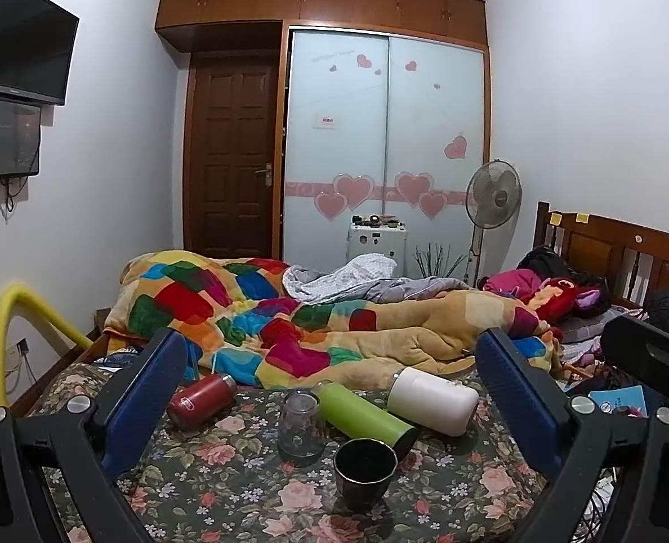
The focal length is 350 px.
Is the dark cup out past 64cm from the camera? Answer yes or no.
No.

What's the distance to the spot at [328, 351] from the camera position (cm)?
Approximately 90.6cm.

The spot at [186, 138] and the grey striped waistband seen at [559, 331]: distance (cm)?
Not in this picture.

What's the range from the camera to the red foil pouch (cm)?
Red foil pouch not found.

Find the depth of the floral bedspread seen at [230, 489]. Use cm.
Approximately 38.2cm.

Of the two, the spot at [469, 152] and the green bottle, which is closest to the camera?
The green bottle.

Out of the spot at [380, 241] and the spot at [77, 112], which one is the farther away?
The spot at [380, 241].

